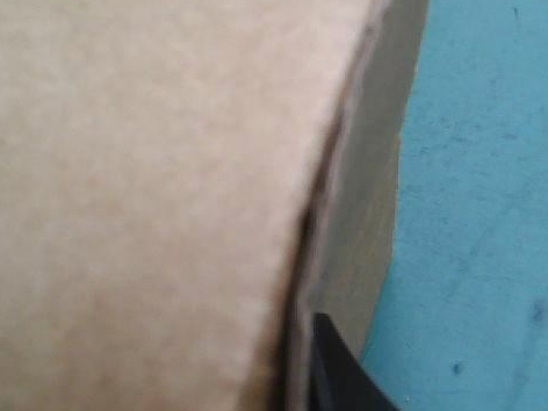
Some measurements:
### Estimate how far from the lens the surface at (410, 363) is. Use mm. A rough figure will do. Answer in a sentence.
The surface at (410, 363) lies at roughly 218 millimetres from the camera.

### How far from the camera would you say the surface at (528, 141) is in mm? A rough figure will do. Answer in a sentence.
The range from the camera to the surface at (528, 141) is 245 millimetres.

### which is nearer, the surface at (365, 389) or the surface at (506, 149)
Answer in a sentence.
In the depth comparison of the surface at (365, 389) and the surface at (506, 149), the closer one is the surface at (365, 389).

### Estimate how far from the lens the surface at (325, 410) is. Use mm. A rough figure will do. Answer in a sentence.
The distance from the camera to the surface at (325, 410) comes out to 80 millimetres.

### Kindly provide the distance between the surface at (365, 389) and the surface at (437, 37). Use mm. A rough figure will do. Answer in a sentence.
As the crow flies, the surface at (365, 389) to the surface at (437, 37) is 223 millimetres.

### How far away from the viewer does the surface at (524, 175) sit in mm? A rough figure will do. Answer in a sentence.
The distance from the camera to the surface at (524, 175) is 240 millimetres.

